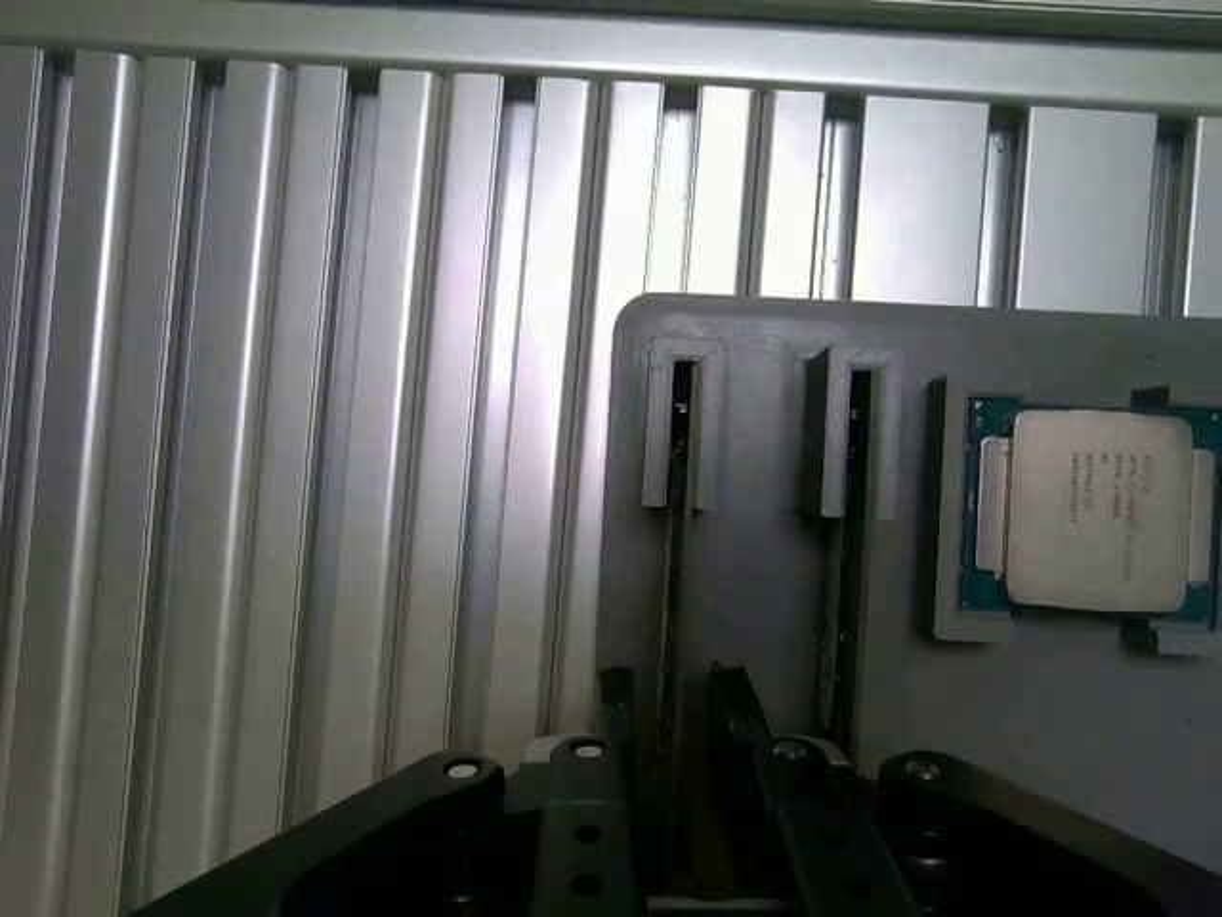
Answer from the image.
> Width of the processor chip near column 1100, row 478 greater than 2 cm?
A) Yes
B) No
A) Yes
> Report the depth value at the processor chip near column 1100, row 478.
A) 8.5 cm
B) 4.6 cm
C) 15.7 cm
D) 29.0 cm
C) 15.7 cm
